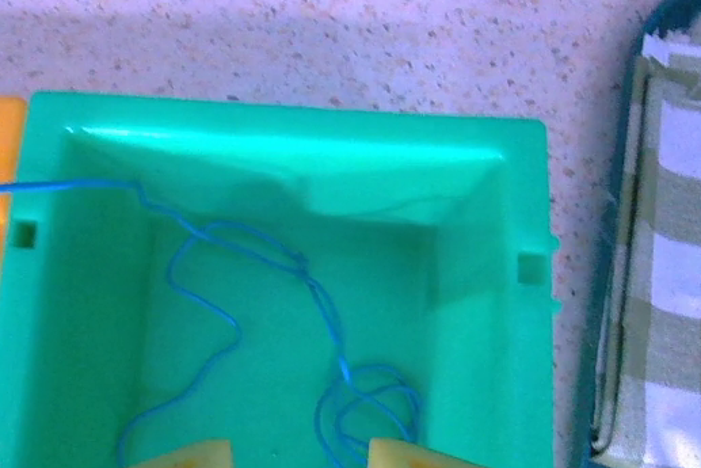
If a grasp were aimed at the exact centre of this view, on which side of the checked cloth near (670, 304) would the gripper close, right or left? Answer: left
Is a right pan the correct fix for the checked cloth near (670, 304) being off-centre? Answer: yes
